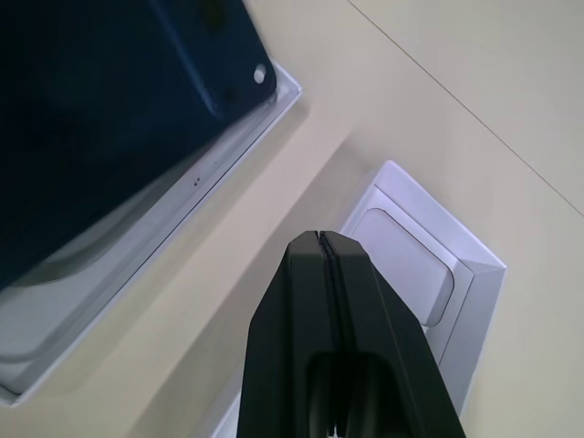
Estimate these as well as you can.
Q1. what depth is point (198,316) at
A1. 5.8 in

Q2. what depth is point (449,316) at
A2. 7.4 in

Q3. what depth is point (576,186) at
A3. 10.7 in

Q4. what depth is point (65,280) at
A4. 5.2 in

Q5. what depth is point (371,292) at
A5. 2.7 in

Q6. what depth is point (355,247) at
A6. 3.2 in

